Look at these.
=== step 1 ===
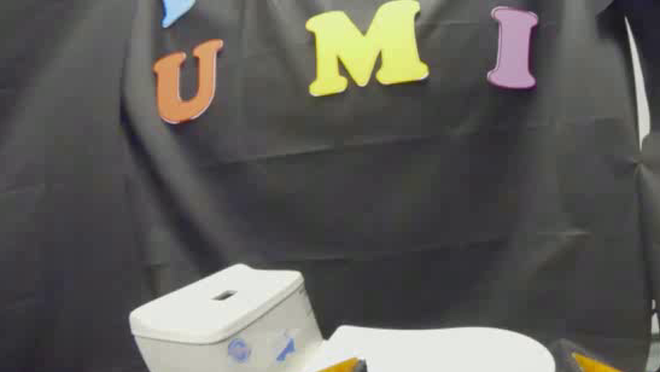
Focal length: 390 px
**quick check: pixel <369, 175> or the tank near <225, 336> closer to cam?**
tank near <225, 336>

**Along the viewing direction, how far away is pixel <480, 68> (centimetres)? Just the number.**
107.8

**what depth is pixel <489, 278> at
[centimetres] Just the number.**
111.1

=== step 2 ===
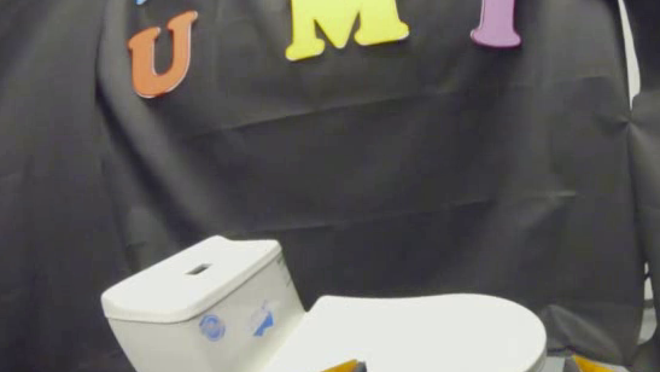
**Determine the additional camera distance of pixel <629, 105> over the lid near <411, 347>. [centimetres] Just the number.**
24.4

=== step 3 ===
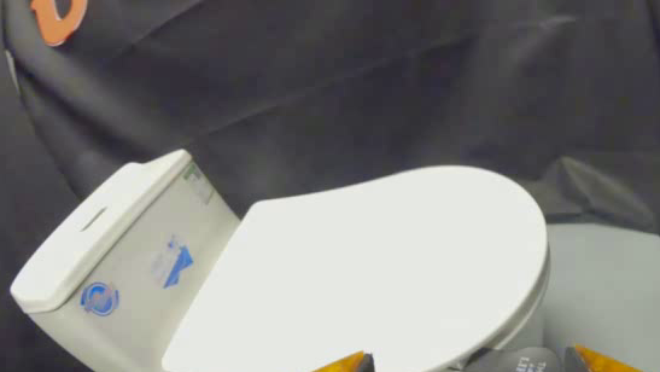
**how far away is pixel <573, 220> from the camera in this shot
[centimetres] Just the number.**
84.3

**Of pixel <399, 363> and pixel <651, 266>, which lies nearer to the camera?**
pixel <399, 363>

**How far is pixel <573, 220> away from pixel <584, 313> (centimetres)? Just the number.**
36.6

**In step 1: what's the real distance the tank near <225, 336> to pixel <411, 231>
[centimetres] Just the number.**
79.0

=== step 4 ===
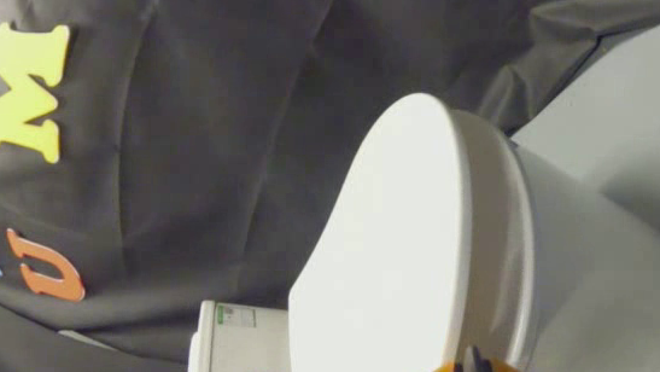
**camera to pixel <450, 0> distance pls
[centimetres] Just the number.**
68.5

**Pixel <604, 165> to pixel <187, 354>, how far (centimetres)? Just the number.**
158.5

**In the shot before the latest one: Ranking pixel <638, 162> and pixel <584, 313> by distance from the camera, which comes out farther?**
pixel <638, 162>

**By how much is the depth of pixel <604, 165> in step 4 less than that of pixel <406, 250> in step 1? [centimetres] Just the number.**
65.6

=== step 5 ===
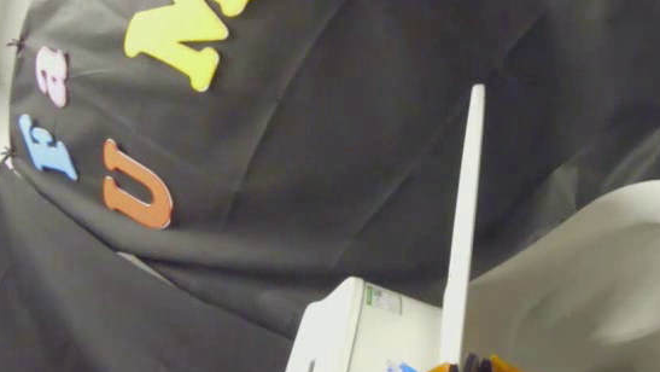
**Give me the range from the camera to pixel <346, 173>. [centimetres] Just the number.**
103.7

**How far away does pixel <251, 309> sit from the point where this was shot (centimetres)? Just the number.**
144.8

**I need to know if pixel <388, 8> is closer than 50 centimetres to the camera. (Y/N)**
N

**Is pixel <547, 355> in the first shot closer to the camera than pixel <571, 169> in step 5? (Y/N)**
Y

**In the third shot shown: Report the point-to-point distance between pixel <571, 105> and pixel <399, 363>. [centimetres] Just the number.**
78.5

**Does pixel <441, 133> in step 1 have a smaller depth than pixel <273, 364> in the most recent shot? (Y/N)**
Y

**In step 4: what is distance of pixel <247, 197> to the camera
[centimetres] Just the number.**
103.7

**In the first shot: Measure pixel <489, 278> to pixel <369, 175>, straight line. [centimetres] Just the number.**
53.0

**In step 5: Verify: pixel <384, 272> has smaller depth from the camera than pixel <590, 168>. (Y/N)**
N

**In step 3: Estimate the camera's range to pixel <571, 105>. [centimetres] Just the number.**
74.5

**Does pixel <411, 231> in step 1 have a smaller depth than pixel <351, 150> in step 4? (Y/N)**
N

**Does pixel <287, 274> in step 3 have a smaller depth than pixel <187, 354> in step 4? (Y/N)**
Y

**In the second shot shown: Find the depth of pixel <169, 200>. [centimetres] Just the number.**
140.6

